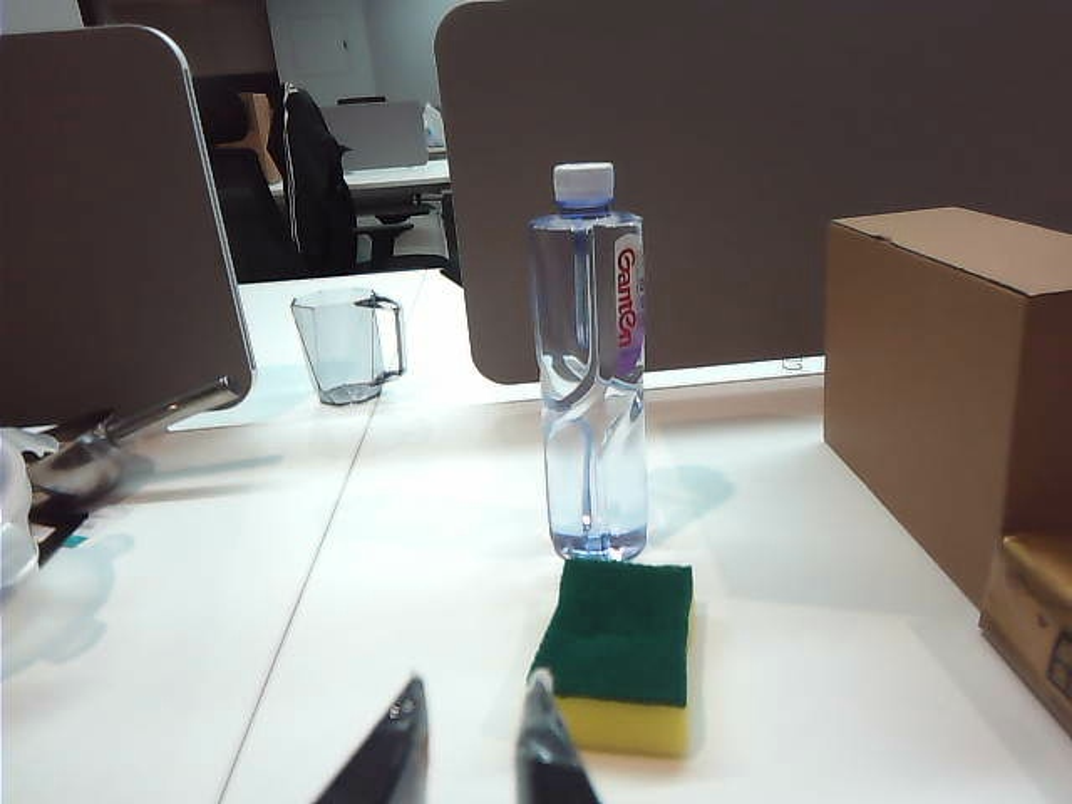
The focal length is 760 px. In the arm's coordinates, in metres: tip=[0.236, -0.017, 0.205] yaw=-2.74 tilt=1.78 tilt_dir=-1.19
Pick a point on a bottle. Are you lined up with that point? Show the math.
Bottle: at (588, 359)
Where the gripper would land, going straight down: below the image
Error right in the image ≈ 0.024 m
Error up in the image ≈ 0.325 m
Image right, in the arm's axes = (cos(yaw), sin(yaw)) = (cos(-2.74), sin(-2.74)) = (-0.920, -0.391)
Image up, in the arm's axes = (-sin(yaw), cos(yaw)) = (0.391, -0.920)
Move = error right × image right + error up × image up = 0.024 × (-0.920, -0.391) + 0.325 × (0.391, -0.920) = (0.105, -0.308) m
New position = tip + move = (0.236, -0.017) + (0.105, -0.308) = (0.341, -0.325) m
Length of the move = √(0.105² + (-0.308)²) = 0.325 m
Lined up (within 0.02 m)? 0.325 ≥ 0.02, so no
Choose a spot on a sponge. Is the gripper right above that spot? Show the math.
Sponge: at (623, 654)
Where the gripper would land, going straight down: below the image
Error right in the image ≈ 0.025 m
Error up in the image ≈ 0.221 m
Image right, in the arm's axes = (cos(yaw), sin(yaw)) = (cos(-2.74), sin(-2.74)) = (-0.920, -0.391)
Image up, in the arm's axes = (-sin(yaw), cos(yaw)) = (0.391, -0.920)
Move = error right × image right + error up × image up = 0.025 × (-0.920, -0.391) + 0.221 × (0.391, -0.920) = (0.063, -0.213) m
New position = tip + move = (0.236, -0.017) + (0.063, -0.213) = (0.299, -0.230) m
Length of the move = √(0.063² + (-0.213)²) = 0.222 m
Lined up (within 0.02 m)? 0.222 ≥ 0.02, so no
